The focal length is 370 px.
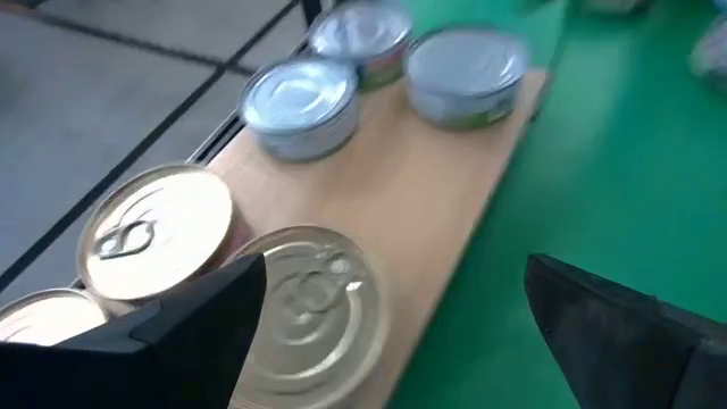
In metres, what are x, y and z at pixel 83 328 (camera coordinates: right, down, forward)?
(-0.130, 0.056, 0.167)

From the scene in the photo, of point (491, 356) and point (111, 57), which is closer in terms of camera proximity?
point (491, 356)

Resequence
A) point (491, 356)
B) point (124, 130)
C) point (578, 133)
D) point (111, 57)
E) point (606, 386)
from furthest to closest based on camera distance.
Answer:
point (111, 57) → point (124, 130) → point (578, 133) → point (491, 356) → point (606, 386)

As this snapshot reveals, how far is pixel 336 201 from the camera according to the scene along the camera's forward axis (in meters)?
0.240

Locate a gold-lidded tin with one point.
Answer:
(307, 298)

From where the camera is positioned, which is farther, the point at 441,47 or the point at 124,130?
the point at 124,130

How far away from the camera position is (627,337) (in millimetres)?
70

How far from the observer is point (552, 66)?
0.350 m

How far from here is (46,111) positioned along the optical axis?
1.915 m

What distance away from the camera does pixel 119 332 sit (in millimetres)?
61

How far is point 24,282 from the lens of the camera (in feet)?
4.350

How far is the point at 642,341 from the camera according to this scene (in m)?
0.067

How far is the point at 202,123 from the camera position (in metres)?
1.695

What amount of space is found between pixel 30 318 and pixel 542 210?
30.7 cm

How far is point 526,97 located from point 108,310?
290mm

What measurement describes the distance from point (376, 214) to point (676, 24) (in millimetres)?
378

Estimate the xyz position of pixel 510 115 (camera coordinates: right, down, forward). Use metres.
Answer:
(0.103, -0.066, 0.260)

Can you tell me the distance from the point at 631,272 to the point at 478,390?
0.410ft
